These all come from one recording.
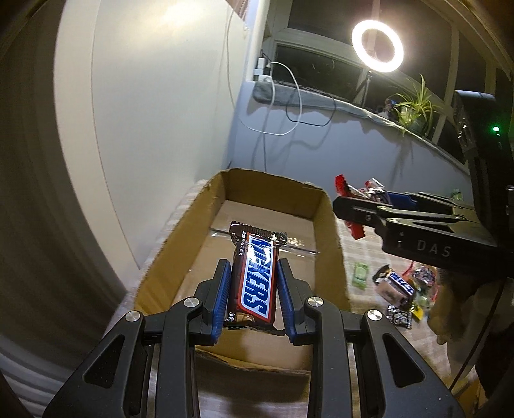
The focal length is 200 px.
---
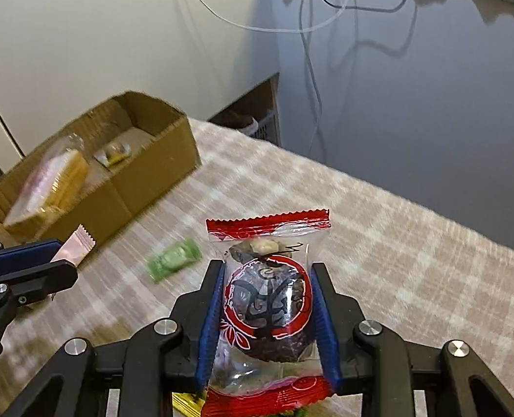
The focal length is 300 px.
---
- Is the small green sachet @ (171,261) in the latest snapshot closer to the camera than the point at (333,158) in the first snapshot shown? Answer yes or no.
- yes
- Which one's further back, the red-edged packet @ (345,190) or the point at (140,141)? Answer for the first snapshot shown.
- the point at (140,141)
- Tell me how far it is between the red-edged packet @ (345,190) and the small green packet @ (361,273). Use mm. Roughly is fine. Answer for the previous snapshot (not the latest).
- approx. 165 mm
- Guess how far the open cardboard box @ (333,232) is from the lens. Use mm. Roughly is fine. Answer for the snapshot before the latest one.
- approx. 232 mm
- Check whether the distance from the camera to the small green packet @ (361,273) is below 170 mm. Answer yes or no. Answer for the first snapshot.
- no
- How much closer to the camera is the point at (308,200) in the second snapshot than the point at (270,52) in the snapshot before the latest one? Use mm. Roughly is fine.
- 743 mm
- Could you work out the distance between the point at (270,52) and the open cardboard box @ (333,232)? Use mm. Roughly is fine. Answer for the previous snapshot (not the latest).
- approx. 1378 mm
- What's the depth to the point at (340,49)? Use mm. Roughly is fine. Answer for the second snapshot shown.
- approx. 596 mm
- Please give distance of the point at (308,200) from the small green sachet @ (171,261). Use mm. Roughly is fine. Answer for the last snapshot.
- approx. 134 mm
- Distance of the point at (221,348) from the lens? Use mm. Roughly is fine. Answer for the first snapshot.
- approx. 154 mm
